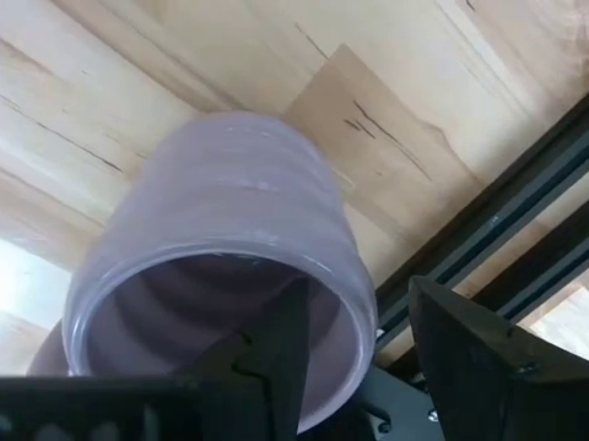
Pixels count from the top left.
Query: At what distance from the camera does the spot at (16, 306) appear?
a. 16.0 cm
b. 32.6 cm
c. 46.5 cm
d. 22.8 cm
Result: d
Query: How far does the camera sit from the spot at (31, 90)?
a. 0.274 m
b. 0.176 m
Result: b
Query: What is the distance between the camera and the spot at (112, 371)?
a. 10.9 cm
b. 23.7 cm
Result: a
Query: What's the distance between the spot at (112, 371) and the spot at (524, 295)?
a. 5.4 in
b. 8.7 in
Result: b
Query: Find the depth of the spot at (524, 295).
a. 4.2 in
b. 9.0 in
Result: b
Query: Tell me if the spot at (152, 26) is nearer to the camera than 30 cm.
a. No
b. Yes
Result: b
